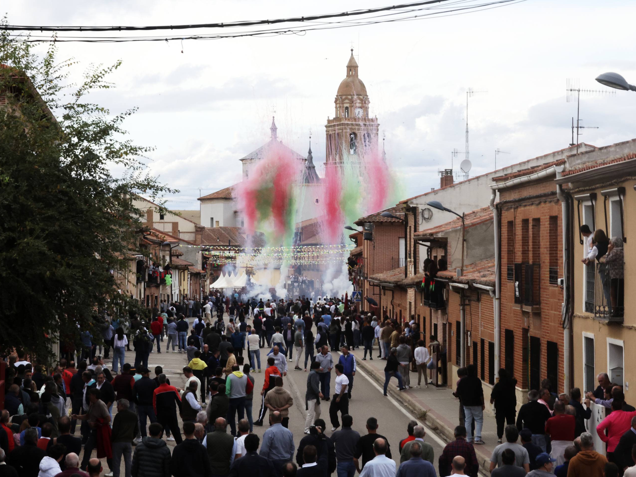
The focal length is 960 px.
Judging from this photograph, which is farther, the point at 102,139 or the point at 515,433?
the point at 102,139

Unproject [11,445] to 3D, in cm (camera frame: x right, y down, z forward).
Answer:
(-374, 252, 1165)

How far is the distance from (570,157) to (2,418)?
11.6 metres

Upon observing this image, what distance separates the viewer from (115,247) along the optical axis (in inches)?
698

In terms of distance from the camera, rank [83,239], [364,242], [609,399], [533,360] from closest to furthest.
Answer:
[609,399]
[83,239]
[533,360]
[364,242]

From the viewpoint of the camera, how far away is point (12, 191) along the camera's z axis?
53.0 feet

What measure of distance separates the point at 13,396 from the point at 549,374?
10479mm

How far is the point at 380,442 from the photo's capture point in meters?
10.4

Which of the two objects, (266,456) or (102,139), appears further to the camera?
(102,139)

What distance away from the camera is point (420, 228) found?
141ft

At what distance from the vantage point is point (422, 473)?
9969 mm

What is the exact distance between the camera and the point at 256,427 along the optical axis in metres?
19.1

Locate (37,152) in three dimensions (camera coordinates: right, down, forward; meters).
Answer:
(-5.02, -1.53, 17.07)

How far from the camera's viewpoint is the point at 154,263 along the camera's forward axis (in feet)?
62.6

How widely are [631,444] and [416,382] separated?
17489 millimetres

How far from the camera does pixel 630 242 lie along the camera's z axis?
15.2 meters

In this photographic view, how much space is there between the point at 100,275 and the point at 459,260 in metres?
16.1

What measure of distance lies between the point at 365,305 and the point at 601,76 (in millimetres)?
48374

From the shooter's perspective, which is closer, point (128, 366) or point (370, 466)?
point (370, 466)

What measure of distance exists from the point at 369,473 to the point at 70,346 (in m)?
8.96

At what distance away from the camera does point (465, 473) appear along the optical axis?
1164cm

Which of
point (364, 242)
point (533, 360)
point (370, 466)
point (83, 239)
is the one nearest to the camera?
point (370, 466)

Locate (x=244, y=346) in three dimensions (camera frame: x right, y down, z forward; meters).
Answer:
(-2.89, 4.28, 37.89)
